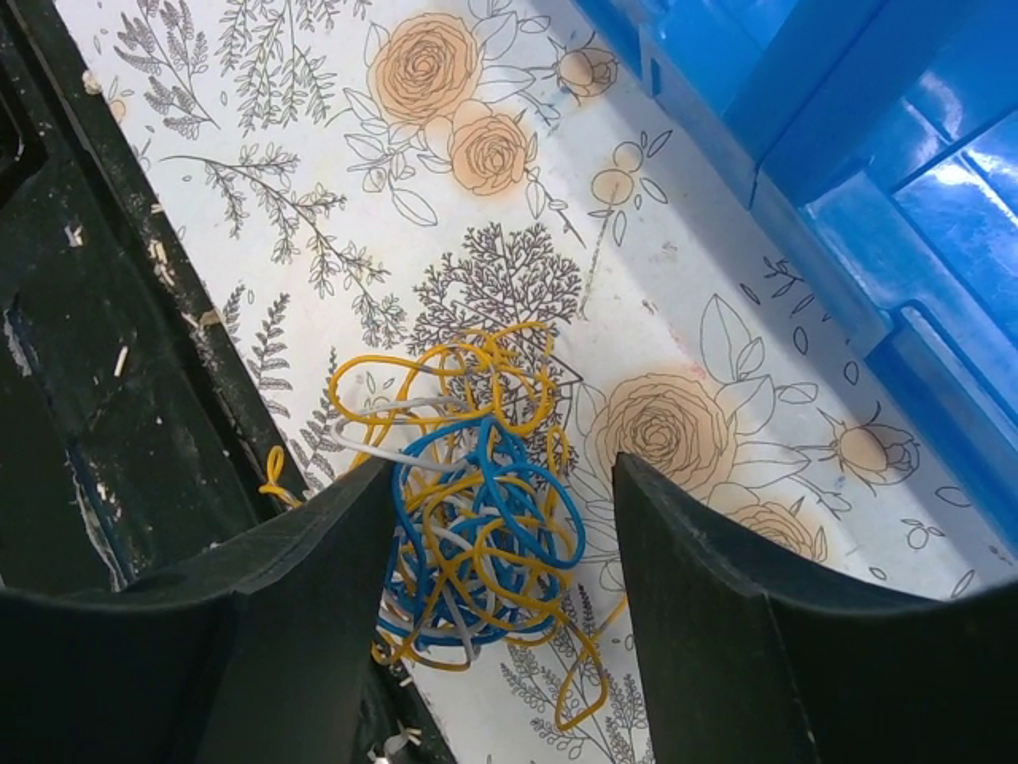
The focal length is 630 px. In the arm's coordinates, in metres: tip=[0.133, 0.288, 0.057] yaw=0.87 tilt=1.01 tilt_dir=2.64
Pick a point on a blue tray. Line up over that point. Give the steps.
Blue tray: at (856, 120)
Going straight down, the gripper lands at: (541, 467)
Gap right in the picture: about 0.073 m
Gap up in the picture: about 0.059 m
Picture right, in the arm's axes = (cos(yaw), sin(yaw)) = (cos(0.87), sin(0.87)) = (0.645, 0.764)
Picture up, in the arm's axes = (-sin(yaw), cos(yaw)) = (-0.764, 0.645)
Move = gap right * picture right + gap up * picture up = 0.073 * (0.645, 0.764) + 0.059 * (-0.764, 0.645) = (0.002, 0.094) m
Goal = tip + move = (0.133, 0.288) + (0.002, 0.094) = (0.135, 0.382) m
Length of the move = sqrt(0.002^2 + 0.094^2) = 0.094 m
Lined up already (within 0.02 m)? 0.094 >= 0.02, so no
